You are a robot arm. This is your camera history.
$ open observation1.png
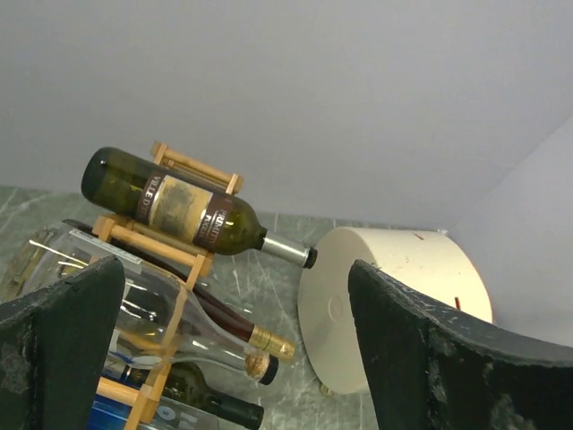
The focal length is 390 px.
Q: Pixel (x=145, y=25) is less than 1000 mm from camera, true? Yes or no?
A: yes
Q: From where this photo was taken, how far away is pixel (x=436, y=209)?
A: ~1015 mm
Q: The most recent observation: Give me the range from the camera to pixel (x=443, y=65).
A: ~698 mm
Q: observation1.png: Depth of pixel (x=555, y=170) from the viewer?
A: ~883 mm
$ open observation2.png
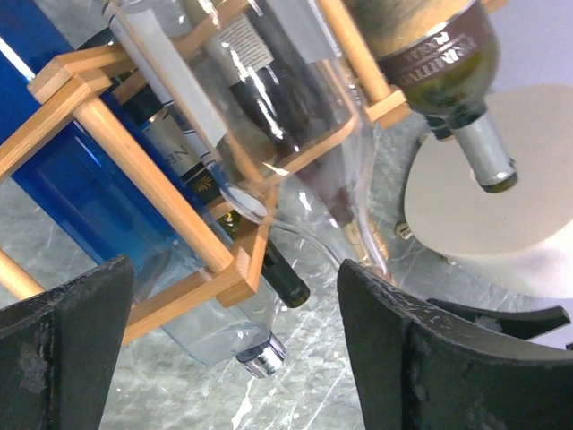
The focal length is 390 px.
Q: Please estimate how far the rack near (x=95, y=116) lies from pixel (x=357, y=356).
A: ~135 mm
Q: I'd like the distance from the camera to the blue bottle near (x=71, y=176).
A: ~213 mm
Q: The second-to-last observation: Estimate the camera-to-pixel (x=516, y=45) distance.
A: ~704 mm
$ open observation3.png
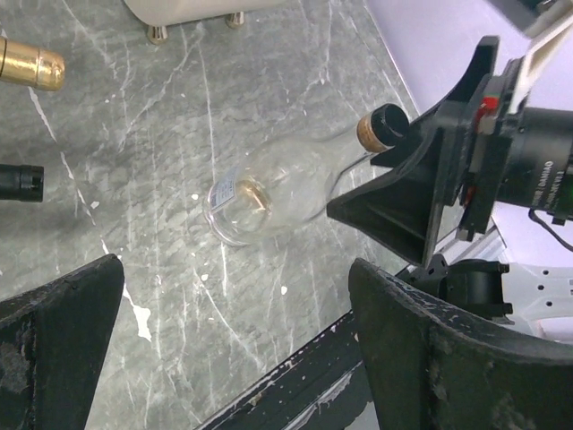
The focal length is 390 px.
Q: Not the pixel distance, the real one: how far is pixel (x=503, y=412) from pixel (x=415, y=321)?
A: ~31 mm
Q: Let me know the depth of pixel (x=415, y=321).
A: ~95 mm
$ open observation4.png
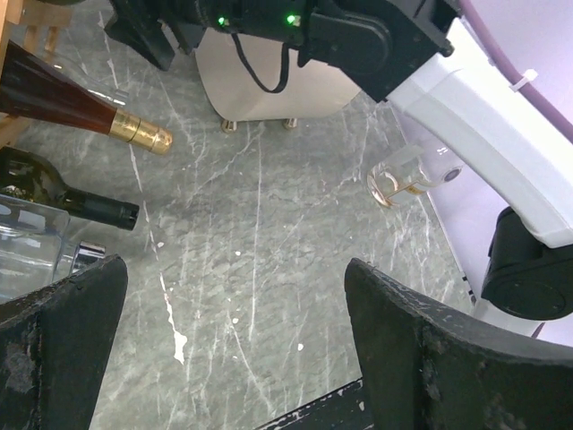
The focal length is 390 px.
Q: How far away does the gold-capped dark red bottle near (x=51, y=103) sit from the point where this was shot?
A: ~332 mm
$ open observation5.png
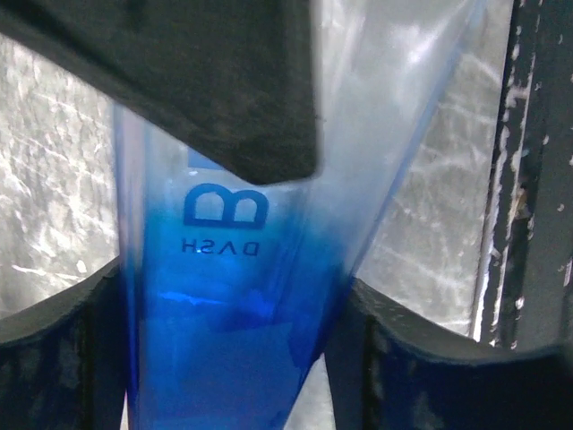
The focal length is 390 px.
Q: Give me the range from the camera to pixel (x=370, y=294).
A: ~109 mm
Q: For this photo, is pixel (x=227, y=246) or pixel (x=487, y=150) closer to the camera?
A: pixel (x=227, y=246)
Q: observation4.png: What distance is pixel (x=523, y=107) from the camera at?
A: ~271 mm
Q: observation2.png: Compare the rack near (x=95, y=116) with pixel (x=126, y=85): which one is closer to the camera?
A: the rack near (x=95, y=116)
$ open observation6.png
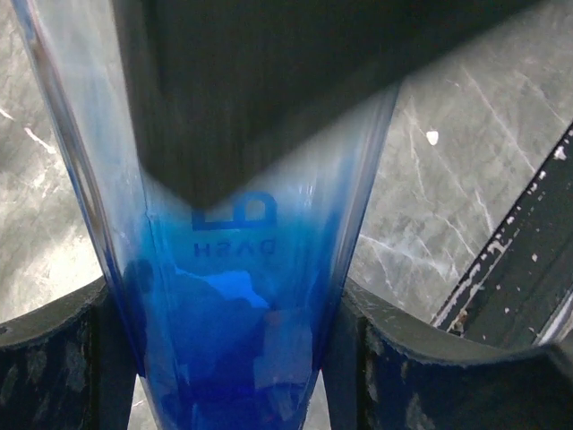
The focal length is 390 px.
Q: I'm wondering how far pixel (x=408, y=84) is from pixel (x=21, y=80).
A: ~289 mm
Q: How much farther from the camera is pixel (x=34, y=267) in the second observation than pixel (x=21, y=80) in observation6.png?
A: 57 mm
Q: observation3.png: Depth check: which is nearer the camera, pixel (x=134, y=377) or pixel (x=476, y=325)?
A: pixel (x=476, y=325)
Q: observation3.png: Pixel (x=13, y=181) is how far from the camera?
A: ~273 mm
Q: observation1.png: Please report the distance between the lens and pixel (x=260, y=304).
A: ~689 mm
